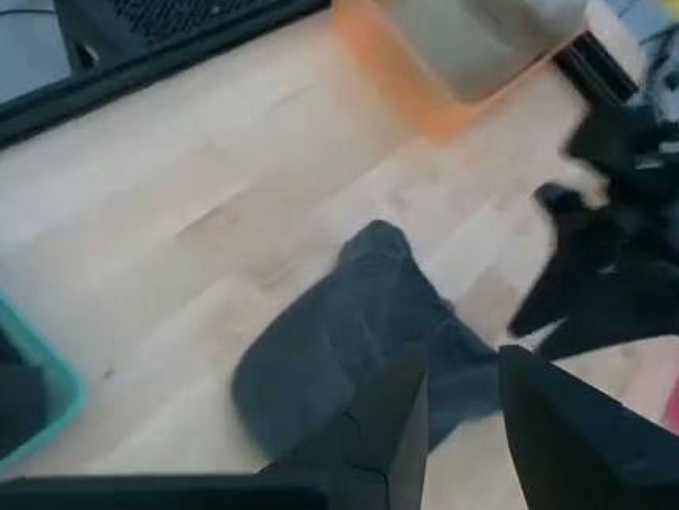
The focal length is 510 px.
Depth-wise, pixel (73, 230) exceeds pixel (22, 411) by 9.7 cm.
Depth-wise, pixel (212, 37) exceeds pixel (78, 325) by 9.1 cm.
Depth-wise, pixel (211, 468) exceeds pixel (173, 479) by 31.5 cm.
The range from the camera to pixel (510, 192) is 51.4 cm.
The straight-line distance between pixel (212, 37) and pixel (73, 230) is 19.7 cm.
